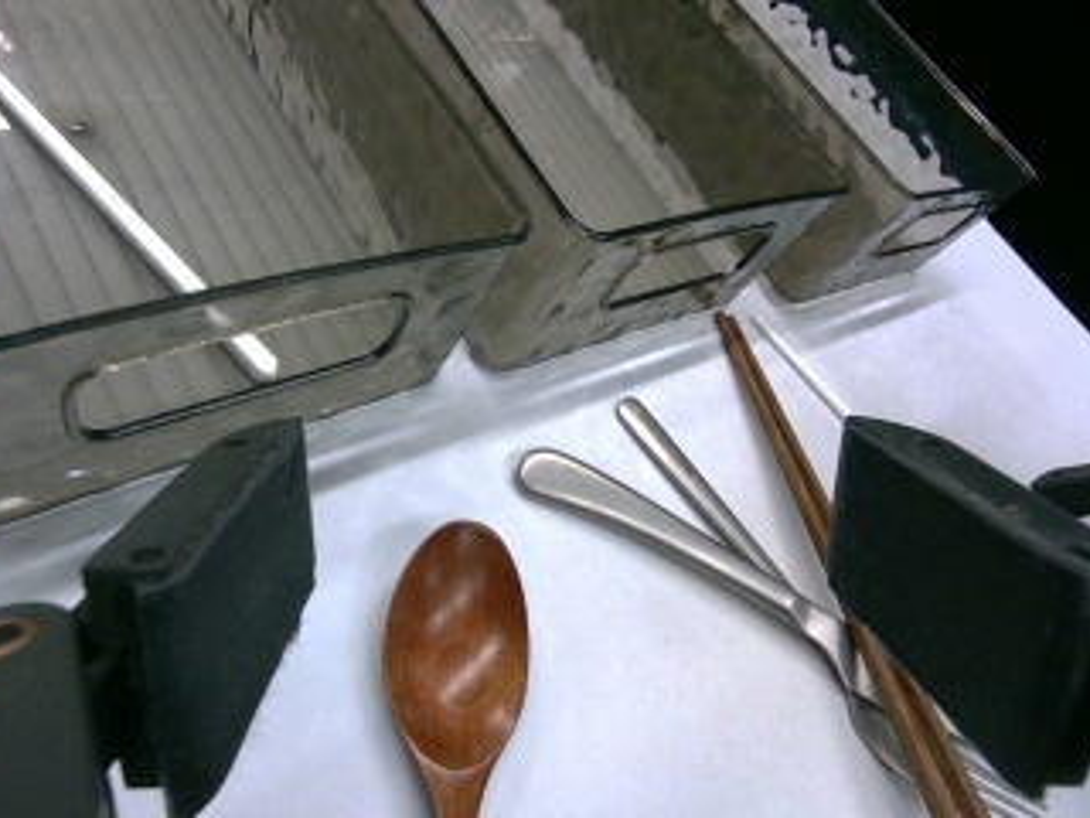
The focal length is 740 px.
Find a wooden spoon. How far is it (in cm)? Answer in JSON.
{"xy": [458, 632], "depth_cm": 20.0}
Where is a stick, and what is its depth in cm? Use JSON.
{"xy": [941, 775], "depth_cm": 24.1}
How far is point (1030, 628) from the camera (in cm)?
7.0
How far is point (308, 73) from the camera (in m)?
0.272
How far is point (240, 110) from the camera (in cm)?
28.5
